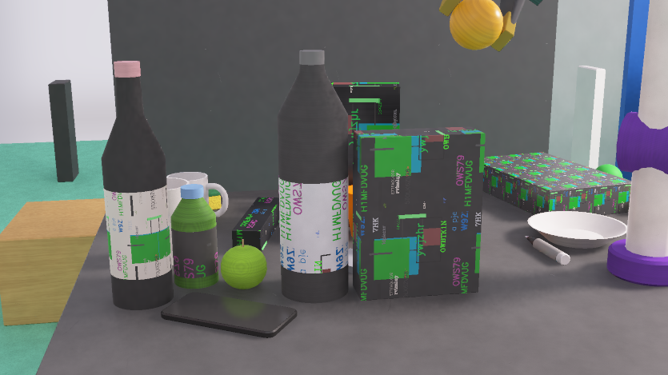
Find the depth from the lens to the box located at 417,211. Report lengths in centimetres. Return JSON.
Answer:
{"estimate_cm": 94.6}
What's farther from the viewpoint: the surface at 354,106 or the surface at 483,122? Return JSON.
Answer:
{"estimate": "surface at 483,122"}
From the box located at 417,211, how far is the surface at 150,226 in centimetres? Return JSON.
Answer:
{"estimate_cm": 32.8}
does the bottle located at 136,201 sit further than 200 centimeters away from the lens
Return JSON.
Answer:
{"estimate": false}
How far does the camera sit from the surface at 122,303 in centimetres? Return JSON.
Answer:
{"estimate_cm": 94.0}
